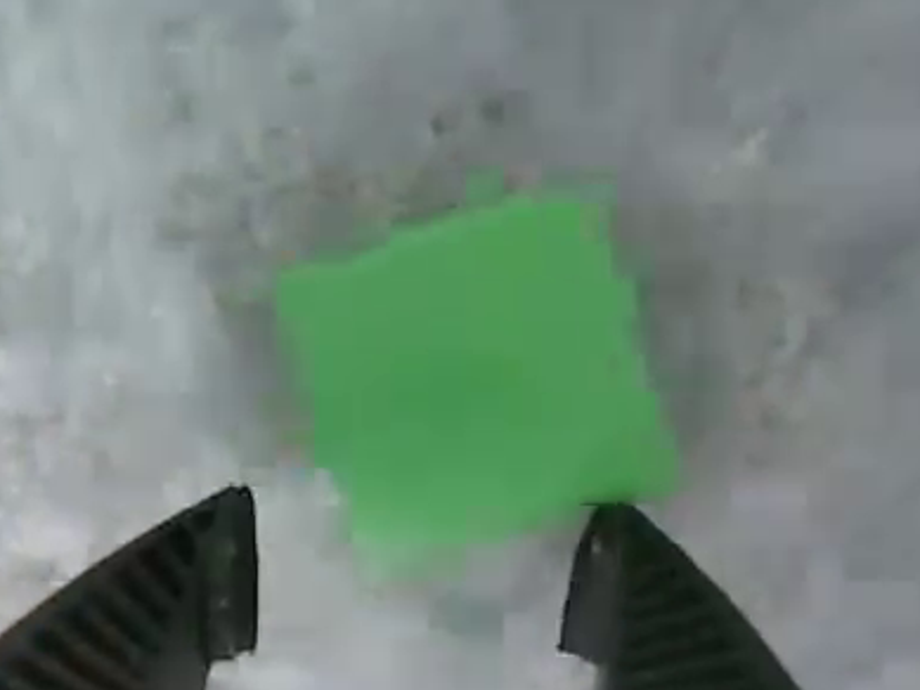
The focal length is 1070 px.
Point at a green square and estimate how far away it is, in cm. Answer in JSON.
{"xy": [469, 367], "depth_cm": 12.1}
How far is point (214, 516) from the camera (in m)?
0.117
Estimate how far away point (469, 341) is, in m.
0.120
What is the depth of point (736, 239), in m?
0.120
